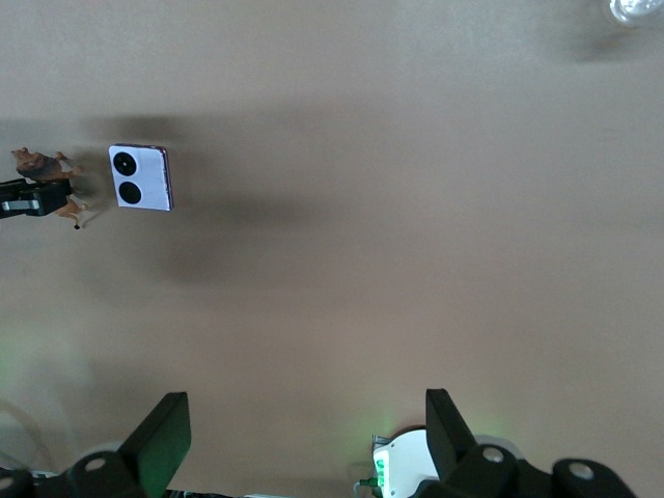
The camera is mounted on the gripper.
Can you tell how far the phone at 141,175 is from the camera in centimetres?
53.1
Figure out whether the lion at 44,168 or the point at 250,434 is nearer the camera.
lion at 44,168
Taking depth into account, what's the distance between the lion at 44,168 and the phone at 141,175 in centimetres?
11.9
